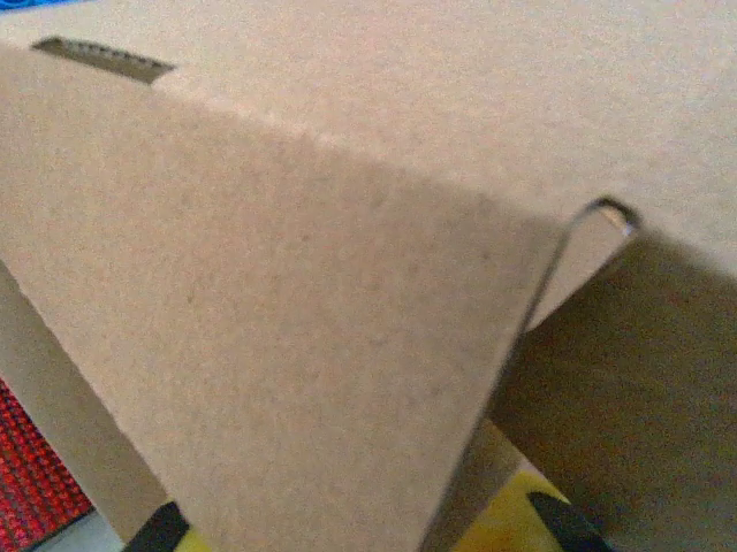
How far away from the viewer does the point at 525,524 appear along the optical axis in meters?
0.057

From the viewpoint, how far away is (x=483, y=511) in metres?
0.060

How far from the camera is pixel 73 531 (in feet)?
0.399

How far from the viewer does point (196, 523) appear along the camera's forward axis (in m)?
0.056
